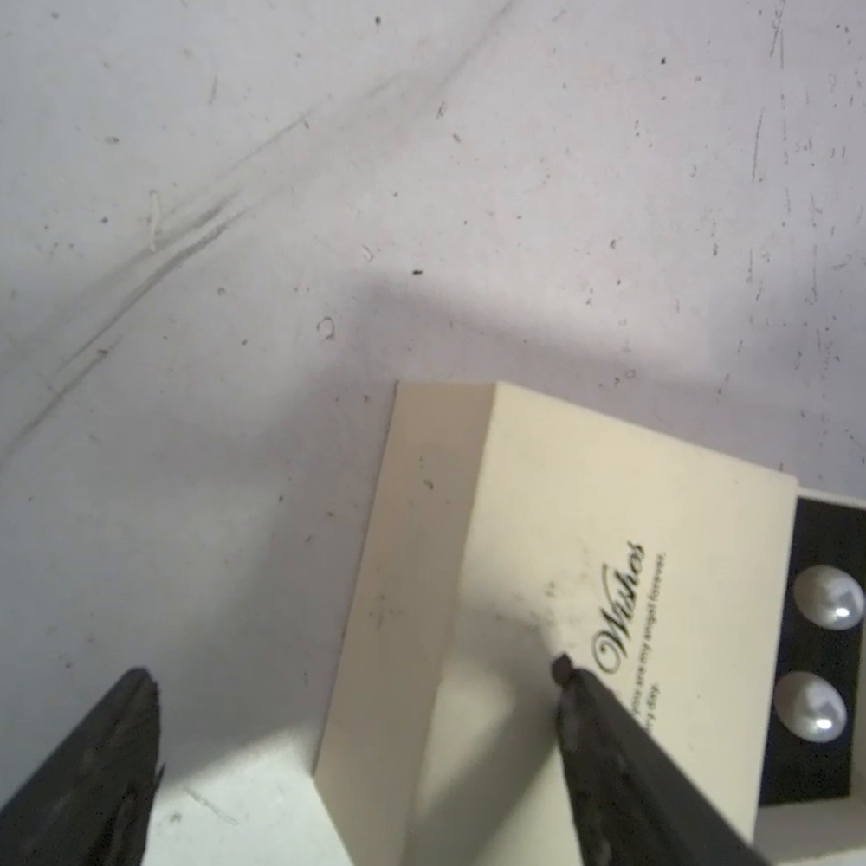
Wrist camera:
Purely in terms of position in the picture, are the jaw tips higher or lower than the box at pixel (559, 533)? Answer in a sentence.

The jaw tips are lower in the picture.

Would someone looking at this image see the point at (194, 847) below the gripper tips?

Yes.

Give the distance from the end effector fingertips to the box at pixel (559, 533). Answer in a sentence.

The gap is 1.7 inches.

